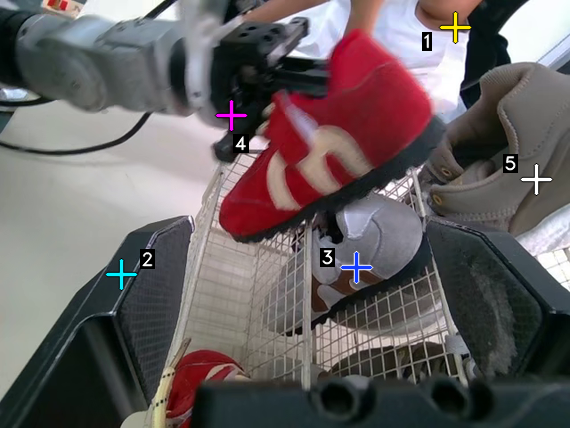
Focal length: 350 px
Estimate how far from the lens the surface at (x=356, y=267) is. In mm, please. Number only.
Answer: 210
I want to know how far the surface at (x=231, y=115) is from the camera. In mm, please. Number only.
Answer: 210
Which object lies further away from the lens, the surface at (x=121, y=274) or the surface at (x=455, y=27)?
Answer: surface at (x=455, y=27)
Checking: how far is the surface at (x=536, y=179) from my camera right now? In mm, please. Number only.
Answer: 180
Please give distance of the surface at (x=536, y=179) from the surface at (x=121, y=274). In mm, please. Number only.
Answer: 203
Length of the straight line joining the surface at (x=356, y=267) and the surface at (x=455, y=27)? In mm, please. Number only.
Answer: 945
